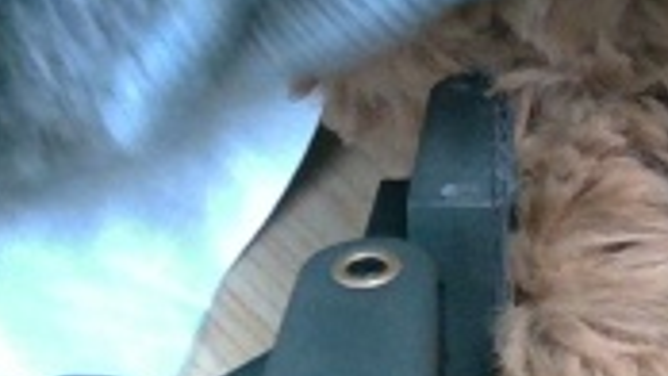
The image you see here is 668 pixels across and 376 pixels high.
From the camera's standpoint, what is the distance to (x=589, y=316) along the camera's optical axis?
0.076 meters

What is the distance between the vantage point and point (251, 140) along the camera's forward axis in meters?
0.143

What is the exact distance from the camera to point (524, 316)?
3.09 inches

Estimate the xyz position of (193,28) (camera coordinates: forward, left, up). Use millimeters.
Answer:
(105, 16, 19)

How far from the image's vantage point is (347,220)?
136mm

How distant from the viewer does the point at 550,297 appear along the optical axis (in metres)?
0.079

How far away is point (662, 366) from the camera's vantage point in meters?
0.071

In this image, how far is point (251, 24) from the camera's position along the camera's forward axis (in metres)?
0.107

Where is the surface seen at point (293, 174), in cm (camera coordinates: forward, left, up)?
(14.5, 0.6, 0.2)

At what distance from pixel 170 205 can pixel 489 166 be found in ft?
0.254

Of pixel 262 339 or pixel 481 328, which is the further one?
pixel 262 339

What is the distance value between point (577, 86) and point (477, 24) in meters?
0.013

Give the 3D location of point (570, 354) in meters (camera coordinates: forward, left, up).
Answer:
(0.075, -0.021, -0.015)

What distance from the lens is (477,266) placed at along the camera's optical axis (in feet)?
0.251

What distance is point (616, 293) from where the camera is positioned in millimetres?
77

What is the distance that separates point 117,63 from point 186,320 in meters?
0.046

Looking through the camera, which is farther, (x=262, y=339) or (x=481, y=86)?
(x=262, y=339)

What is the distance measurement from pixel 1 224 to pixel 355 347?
9.5cm

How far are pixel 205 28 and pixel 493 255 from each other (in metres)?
0.049
